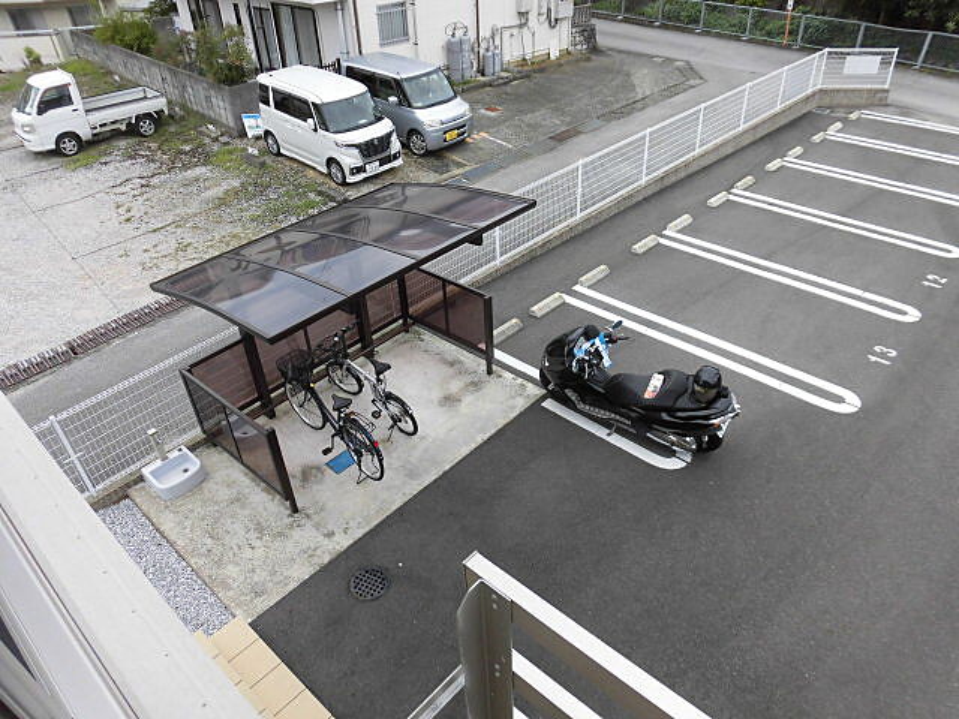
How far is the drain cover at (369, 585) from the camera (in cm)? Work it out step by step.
Endpoints: (349, 582), (390, 582)
Real span ≈ 33.8 cm
Span in the image = 390 - 349 = 41 px
Focal length ≈ 660 px
Depth = focal length × real span / span in the image = 660 × 33.8 / 41 = 544.1 cm
